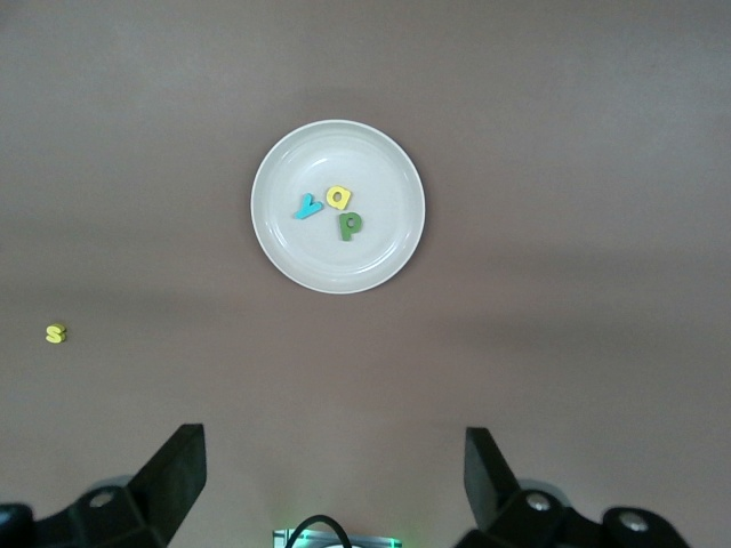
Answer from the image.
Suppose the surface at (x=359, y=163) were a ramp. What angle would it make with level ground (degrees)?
2°
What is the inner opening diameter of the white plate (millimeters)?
188 millimetres
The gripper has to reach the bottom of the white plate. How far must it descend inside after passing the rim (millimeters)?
19 millimetres
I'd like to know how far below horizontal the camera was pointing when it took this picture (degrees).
74°
